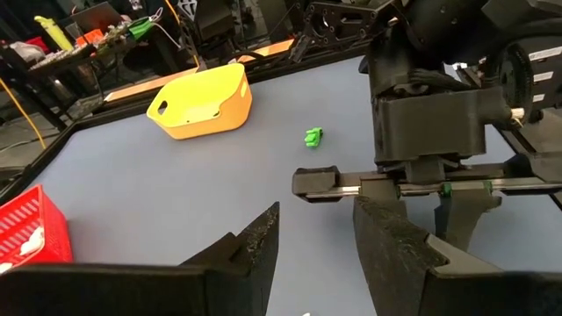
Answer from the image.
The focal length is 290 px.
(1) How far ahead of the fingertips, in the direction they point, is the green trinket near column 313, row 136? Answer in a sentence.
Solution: The approach depth from the fingertips to the green trinket near column 313, row 136 is about 23.4 centimetres.
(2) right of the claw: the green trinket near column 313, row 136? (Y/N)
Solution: Y.
